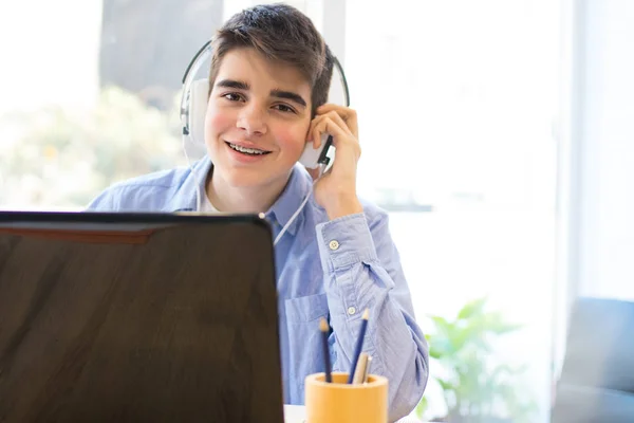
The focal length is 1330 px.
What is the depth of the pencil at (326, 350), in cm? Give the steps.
Edge pixels: (323, 318), (327, 382)
Real span parallel to the image plane ≈ 5.5 cm
Span in pixels = √((327 - 323)² + (382 - 318)²) = 64 px
Depth = focal length × real span / span in pixels = 1330 × 5.5 / 64 = 114.3 cm
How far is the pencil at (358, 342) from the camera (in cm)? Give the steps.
Edge pixels: (367, 309), (350, 384)
Real span parallel to the image plane ≈ 6.6 cm
Span in pixels = √((367 - 350)² + (384 - 309)²) = 77 px
Depth = focal length × real span / span in pixels = 1330 × 6.6 / 77 = 114.0 cm
